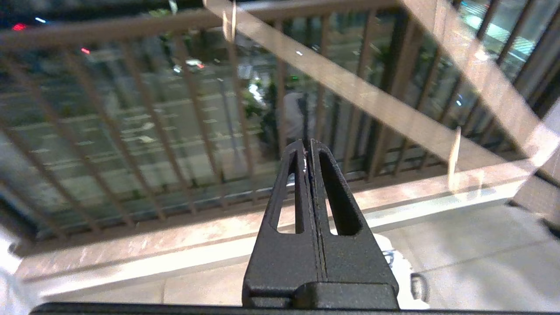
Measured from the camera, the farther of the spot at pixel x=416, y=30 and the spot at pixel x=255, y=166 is the spot at pixel x=255, y=166.
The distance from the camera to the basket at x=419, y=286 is 94 centimeters.
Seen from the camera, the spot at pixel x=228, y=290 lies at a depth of 131 centimeters.
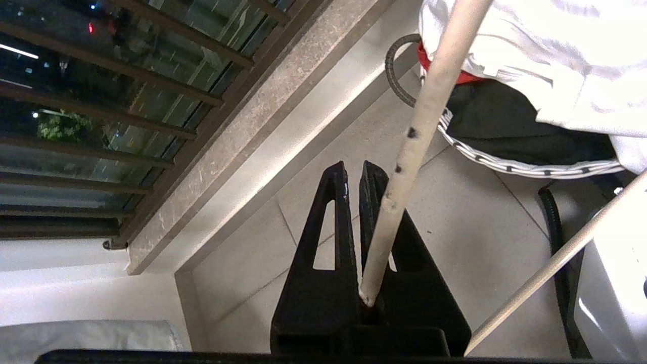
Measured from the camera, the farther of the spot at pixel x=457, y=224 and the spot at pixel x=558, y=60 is the spot at pixel x=457, y=224.
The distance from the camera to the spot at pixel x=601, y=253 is 42 centimeters.
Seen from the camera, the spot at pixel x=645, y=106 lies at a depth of 34 centimeters.
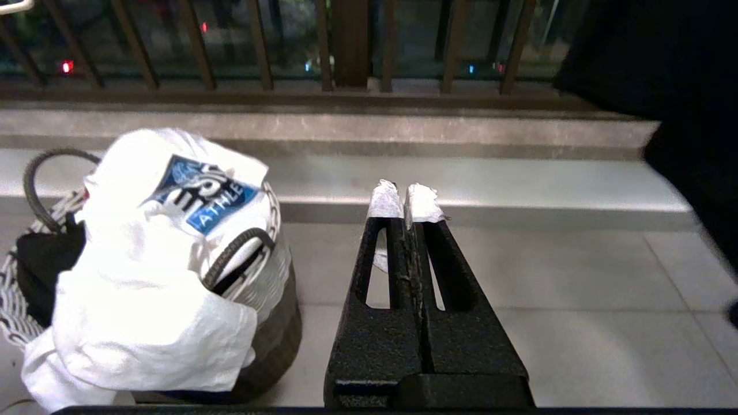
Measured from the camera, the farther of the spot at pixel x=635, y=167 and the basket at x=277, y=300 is the spot at pixel x=635, y=167.
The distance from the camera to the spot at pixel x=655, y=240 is 94 centimeters.
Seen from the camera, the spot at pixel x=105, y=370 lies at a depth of 39 centimeters.
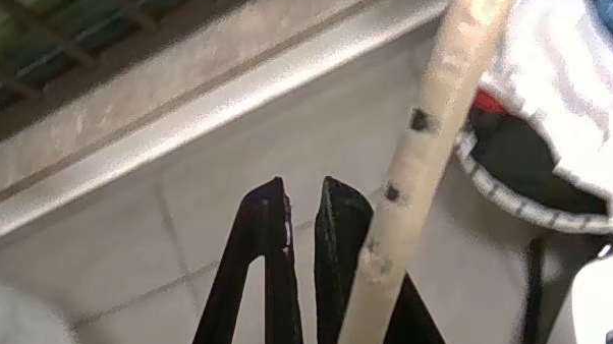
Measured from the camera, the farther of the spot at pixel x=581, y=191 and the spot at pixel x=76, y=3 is the spot at pixel x=76, y=3.
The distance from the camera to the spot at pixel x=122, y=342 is 141 centimeters.
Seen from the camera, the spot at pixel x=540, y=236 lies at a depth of 120 centimeters.
